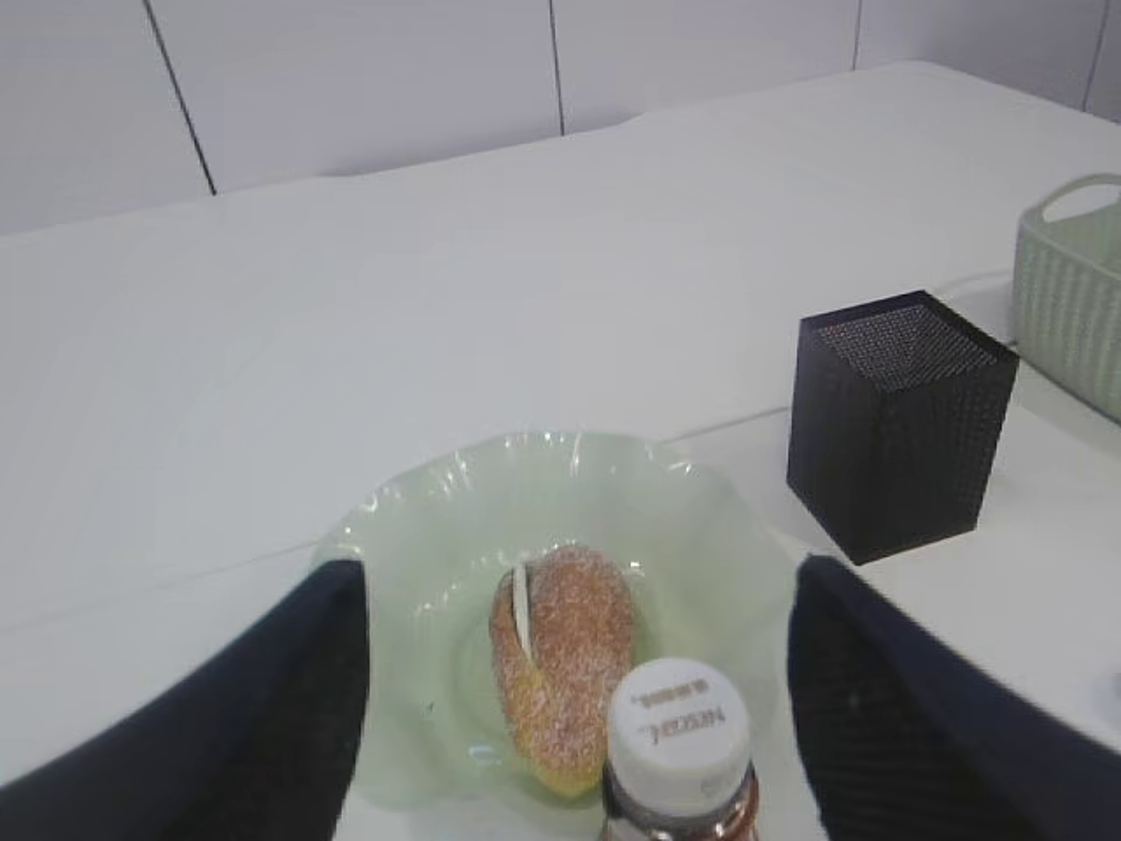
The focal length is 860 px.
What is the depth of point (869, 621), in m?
0.098
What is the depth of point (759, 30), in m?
1.037
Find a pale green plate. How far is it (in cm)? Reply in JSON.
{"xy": [703, 563], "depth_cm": 41.2}
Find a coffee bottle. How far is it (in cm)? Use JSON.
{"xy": [680, 756], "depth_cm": 18.5}
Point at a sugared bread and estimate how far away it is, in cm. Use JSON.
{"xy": [561, 657], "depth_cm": 33.6}
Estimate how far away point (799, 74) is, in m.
1.085
